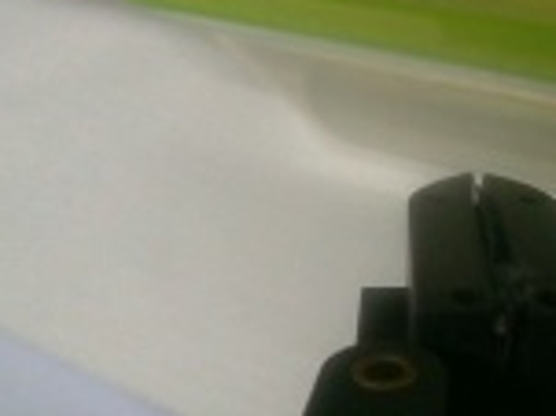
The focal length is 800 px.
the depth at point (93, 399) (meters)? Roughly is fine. about 0.16 m
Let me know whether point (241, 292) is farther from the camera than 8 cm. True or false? true
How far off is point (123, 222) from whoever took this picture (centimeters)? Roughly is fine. about 16 cm
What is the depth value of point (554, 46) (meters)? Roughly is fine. about 0.08 m
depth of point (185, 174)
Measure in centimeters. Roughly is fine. about 16 cm
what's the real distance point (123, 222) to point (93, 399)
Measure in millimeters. about 35 mm
